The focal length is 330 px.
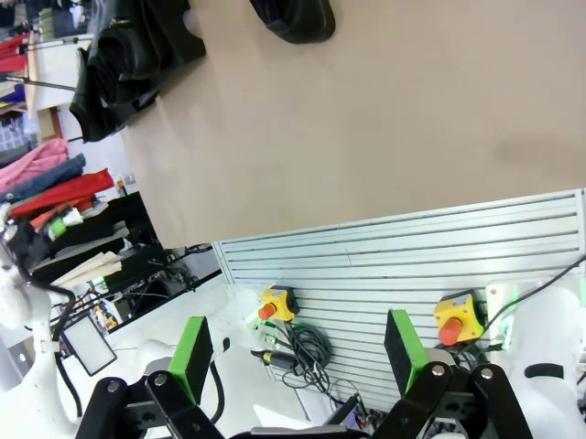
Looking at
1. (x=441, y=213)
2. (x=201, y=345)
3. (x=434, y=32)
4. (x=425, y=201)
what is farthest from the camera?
(x=441, y=213)

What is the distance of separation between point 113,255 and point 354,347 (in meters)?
1.604

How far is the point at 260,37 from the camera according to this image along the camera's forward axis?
0.484 metres

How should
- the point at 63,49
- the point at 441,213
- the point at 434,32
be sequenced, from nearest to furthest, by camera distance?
1. the point at 434,32
2. the point at 441,213
3. the point at 63,49

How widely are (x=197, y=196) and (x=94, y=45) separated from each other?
1.387 ft

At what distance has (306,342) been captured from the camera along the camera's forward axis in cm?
90.6

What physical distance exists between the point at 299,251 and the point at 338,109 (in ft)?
1.413

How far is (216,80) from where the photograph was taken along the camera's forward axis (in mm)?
583

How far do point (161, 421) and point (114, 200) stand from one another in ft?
6.917

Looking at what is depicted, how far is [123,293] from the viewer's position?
333.5 cm

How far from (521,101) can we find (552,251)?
11.12 inches

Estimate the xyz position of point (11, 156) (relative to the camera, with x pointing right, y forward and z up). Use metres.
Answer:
(-1.786, 1.512, 0.441)

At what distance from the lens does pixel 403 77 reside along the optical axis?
0.375 m

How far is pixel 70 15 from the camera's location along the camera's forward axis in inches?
104.47

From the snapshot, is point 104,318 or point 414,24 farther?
point 104,318

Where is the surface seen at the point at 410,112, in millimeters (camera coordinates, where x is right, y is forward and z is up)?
(146, 389, 144)

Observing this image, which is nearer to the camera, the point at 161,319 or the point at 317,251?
the point at 317,251

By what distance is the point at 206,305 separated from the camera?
116.2 cm

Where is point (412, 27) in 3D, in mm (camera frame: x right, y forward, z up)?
(144, 340, 244)

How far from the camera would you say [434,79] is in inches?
13.84

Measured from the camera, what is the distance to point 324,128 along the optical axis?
481mm

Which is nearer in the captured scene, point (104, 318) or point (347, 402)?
point (347, 402)

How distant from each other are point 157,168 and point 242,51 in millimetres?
464
